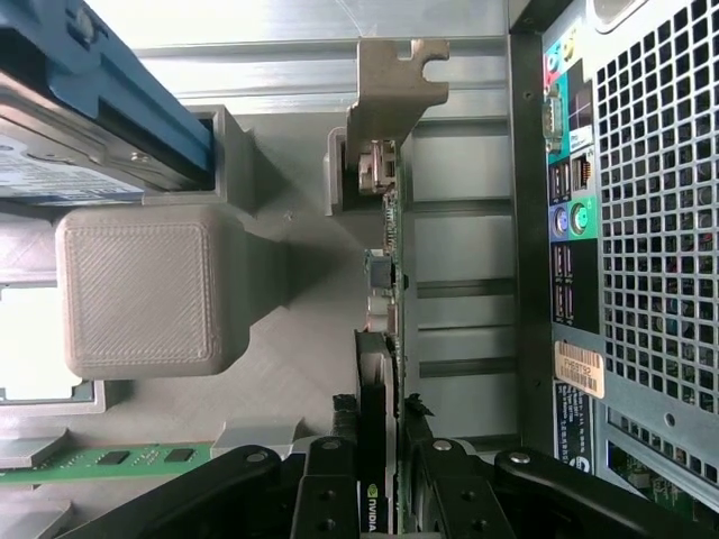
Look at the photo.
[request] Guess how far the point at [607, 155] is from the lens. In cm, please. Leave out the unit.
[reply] 16.0
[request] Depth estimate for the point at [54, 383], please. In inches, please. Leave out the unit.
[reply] 7.6
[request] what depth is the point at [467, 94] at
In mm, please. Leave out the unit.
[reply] 219
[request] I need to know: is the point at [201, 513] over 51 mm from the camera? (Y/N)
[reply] Y
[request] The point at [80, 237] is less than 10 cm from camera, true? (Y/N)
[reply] Y
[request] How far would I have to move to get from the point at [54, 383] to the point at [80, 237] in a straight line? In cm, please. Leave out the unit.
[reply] 16.0
